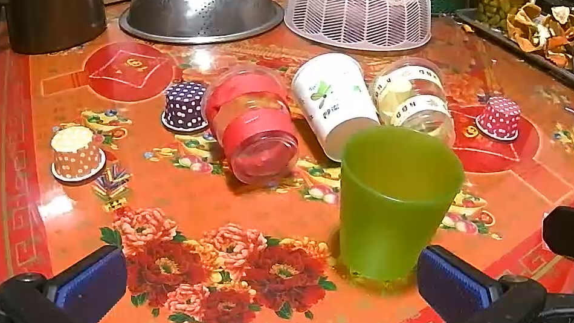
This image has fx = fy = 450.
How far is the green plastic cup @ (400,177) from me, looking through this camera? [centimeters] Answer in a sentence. The distance from the camera to the green plastic cup @ (400,177) is 28.6 centimeters.
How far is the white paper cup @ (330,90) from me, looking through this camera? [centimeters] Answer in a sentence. The distance from the camera to the white paper cup @ (330,90) is 37.5 centimeters.
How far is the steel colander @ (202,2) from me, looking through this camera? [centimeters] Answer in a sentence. The distance from the camera to the steel colander @ (202,2) is 59.8 centimeters.
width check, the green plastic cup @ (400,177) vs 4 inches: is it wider No.
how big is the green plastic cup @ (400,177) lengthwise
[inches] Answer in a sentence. Physically, the green plastic cup @ (400,177) is about 3.8 inches in length.
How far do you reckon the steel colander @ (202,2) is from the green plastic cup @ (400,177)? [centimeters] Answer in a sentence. The estimated distance from the green plastic cup @ (400,177) to the steel colander @ (202,2) is 42.1 centimeters.
